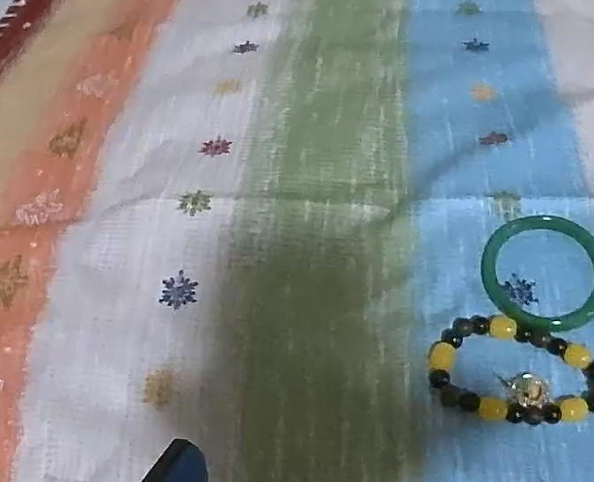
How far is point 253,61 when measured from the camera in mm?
420

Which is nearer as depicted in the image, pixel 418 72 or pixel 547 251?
pixel 547 251

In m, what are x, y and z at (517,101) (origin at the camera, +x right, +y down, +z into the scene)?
(0.155, -0.105, 0.360)

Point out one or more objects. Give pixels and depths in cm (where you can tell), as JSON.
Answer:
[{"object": "green bangle", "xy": [547, 274]}, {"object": "striped cloth", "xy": [326, 145], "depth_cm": 35.4}]

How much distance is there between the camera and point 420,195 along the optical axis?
319 mm

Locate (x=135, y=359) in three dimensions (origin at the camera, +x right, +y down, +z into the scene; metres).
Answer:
(-0.088, 0.060, 0.277)

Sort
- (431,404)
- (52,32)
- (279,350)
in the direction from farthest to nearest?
(52,32), (279,350), (431,404)

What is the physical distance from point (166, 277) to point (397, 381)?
14.3 centimetres

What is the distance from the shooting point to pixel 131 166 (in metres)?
0.367

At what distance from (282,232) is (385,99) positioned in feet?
0.438

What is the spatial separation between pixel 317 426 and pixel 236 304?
8.1cm

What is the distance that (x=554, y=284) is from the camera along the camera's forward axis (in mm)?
271

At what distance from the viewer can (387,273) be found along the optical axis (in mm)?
290

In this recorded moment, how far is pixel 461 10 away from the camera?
43.8 centimetres

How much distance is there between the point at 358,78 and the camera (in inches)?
15.44

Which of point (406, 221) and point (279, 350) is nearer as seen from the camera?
point (279, 350)

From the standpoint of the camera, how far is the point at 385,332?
10.59 inches

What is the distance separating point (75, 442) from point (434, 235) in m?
0.228
